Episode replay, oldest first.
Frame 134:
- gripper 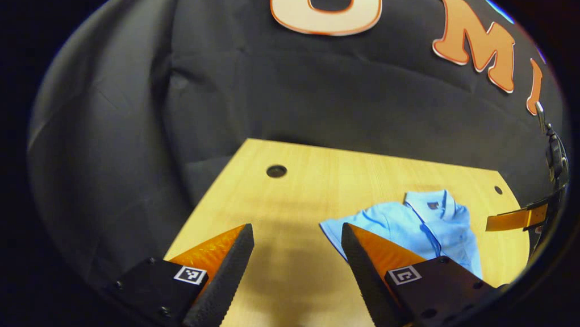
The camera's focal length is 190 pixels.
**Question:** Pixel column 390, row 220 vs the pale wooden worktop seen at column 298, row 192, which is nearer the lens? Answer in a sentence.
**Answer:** It's pixel column 390, row 220.

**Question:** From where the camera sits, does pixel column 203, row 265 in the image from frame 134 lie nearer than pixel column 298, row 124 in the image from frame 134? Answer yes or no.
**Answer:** Yes.

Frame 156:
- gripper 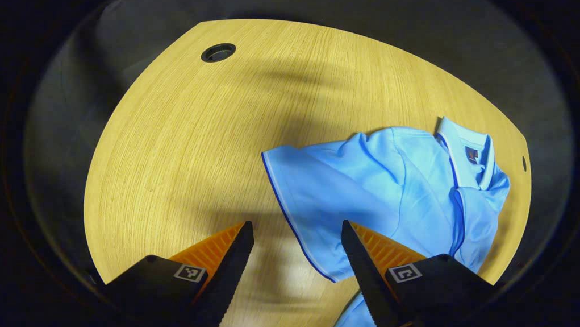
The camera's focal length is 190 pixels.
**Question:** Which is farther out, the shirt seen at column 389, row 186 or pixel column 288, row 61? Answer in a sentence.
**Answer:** Pixel column 288, row 61 is farther.

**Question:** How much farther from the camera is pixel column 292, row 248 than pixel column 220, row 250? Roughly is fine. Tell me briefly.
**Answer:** Roughly 2 inches farther from the camera.

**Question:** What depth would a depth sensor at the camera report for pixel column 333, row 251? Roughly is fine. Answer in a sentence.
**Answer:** The camera is 6 inches from pixel column 333, row 251.

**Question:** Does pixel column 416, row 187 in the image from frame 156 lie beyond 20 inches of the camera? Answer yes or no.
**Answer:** No.

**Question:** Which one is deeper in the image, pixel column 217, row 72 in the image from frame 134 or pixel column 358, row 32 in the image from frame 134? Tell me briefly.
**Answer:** Pixel column 217, row 72 in the image from frame 134.

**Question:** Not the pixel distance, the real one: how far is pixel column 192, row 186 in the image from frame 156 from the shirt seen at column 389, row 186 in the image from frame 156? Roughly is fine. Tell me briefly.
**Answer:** Around 8 inches.

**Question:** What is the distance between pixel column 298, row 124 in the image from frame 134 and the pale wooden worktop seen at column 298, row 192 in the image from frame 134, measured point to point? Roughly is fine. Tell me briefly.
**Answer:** Just about 10 inches.

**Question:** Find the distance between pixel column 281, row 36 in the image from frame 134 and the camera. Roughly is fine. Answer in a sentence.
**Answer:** It's 14 inches away.

